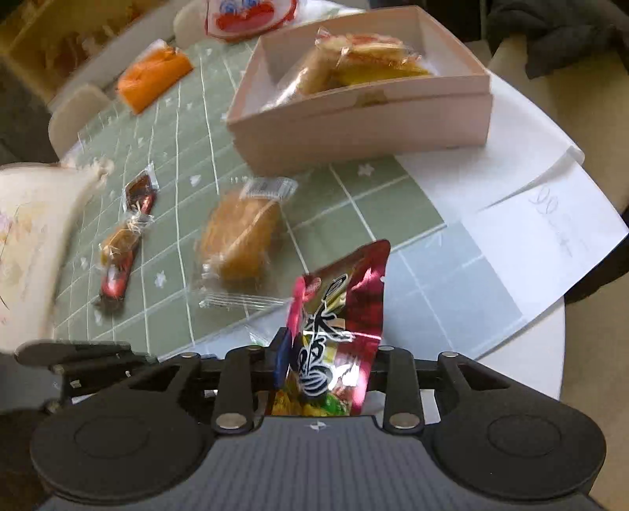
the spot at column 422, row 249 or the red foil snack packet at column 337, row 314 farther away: the spot at column 422, row 249
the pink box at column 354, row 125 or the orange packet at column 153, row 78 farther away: the orange packet
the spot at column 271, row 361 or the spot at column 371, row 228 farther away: the spot at column 371, row 228
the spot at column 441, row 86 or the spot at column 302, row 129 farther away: the spot at column 302, row 129
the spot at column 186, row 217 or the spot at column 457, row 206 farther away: the spot at column 186, row 217
